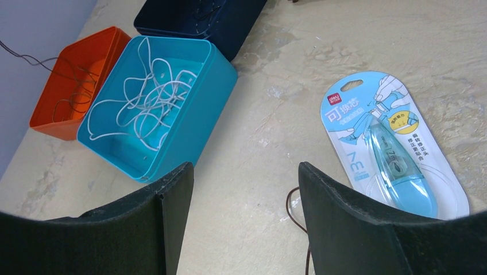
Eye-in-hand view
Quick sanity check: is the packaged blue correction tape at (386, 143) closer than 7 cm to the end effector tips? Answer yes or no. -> No
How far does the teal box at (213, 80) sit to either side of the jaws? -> Left: 4 cm
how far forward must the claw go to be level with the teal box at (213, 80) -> 16 cm
